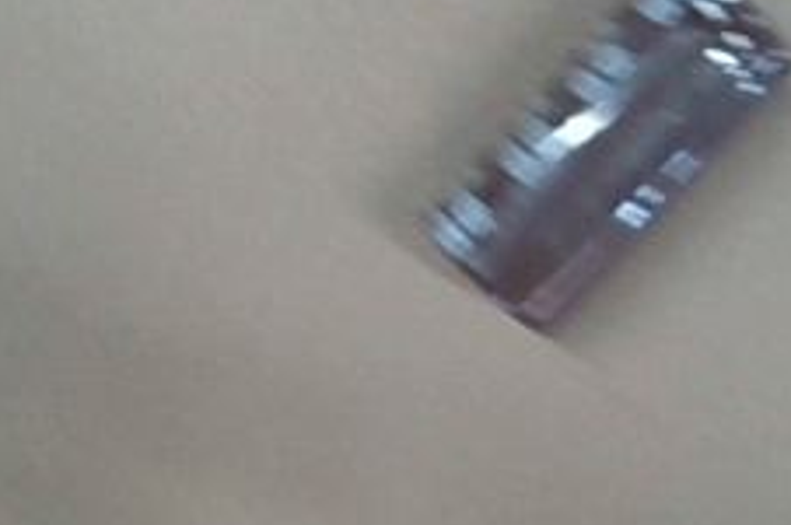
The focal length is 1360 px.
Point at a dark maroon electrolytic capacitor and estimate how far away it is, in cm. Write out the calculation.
Location: (687, 54)
Edge pixels: (548, 85), (674, 197)
Apparent span = √((674 - 548)² + (197 - 85)²) = 169 px
Actual span ≈ 2.7 cm
Distance from the camera = focal length · actual span / apparent span = 1360 · 2.7 / 169 = 21.7 cm
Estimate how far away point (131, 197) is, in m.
0.253
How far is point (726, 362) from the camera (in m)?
0.242
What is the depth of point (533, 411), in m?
0.247
